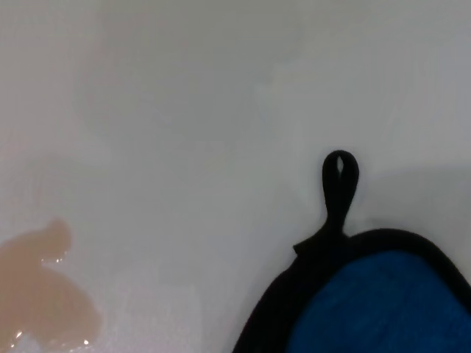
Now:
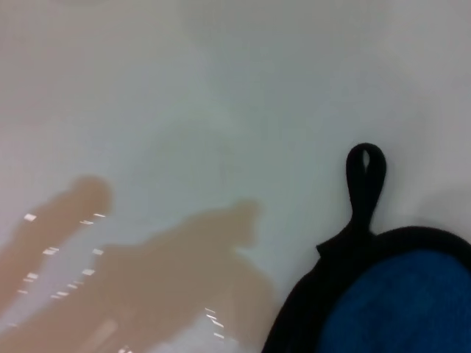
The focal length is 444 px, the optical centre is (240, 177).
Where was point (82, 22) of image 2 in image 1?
out of view
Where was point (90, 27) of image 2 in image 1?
out of view
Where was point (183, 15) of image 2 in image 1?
out of view
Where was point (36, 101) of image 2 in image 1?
out of view
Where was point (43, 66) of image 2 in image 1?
out of view
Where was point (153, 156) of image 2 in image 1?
out of view
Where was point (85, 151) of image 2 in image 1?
out of view
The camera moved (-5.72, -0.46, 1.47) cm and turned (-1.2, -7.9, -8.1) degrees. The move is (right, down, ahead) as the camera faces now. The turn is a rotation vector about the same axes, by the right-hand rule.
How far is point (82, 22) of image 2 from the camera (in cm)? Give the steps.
Same point in image 1: out of view, so can't triangulate
Depth by eye: about 21.8 cm
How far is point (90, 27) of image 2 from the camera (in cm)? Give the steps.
Same point in image 1: out of view, so can't triangulate
Depth by eye: about 21.7 cm
